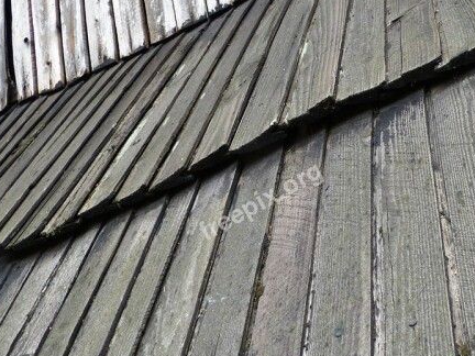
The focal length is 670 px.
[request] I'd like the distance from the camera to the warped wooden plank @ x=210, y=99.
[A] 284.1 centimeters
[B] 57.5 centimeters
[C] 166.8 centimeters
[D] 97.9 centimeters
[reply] [C]
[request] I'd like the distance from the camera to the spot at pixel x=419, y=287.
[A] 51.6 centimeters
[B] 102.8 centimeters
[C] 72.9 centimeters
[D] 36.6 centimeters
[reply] [B]
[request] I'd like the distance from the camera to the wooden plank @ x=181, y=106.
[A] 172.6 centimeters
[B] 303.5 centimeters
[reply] [A]
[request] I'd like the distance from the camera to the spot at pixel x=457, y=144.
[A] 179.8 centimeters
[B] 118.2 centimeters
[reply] [B]
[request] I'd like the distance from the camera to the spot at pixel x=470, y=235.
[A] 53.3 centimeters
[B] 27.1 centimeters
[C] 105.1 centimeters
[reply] [C]
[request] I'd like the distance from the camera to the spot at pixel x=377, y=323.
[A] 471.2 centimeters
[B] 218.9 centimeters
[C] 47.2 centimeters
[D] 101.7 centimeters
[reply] [D]
